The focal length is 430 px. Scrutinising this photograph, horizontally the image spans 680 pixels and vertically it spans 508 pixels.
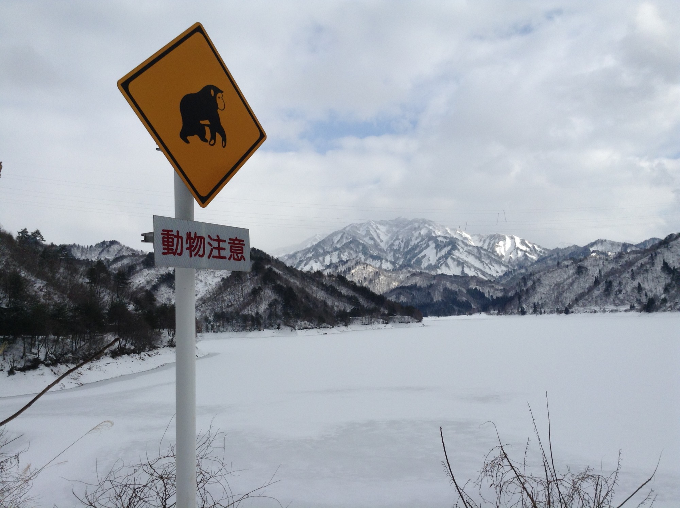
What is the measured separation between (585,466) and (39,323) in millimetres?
23238

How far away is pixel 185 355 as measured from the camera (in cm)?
165

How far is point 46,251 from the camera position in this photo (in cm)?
4022

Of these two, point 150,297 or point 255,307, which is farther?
point 255,307

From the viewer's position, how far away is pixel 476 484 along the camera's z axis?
6332mm

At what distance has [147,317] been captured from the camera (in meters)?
34.1

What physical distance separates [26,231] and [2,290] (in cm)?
5170

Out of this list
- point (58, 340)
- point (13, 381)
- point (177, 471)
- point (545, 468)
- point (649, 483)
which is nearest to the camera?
point (177, 471)

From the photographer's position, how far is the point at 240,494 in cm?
582

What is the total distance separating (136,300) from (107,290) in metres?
5.57

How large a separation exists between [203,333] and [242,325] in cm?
1012

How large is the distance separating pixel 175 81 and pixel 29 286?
29677 mm

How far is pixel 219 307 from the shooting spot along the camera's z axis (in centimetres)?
7862

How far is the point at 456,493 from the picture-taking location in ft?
19.9

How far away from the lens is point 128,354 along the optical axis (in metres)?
26.8

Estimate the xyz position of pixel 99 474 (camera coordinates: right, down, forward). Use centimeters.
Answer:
(-371, 341, 668)

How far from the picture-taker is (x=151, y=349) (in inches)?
1248

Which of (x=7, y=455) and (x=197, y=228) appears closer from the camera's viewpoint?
(x=197, y=228)

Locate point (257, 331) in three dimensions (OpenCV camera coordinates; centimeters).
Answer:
(-1270, 1191, 6688)

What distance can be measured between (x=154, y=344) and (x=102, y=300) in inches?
232

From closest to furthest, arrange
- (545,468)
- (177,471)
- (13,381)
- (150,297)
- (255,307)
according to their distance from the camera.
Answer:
(177,471) → (545,468) → (13,381) → (150,297) → (255,307)

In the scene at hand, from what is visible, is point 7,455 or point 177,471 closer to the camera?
point 177,471

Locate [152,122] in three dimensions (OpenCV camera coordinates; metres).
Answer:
(-0.71, -0.50, 1.64)
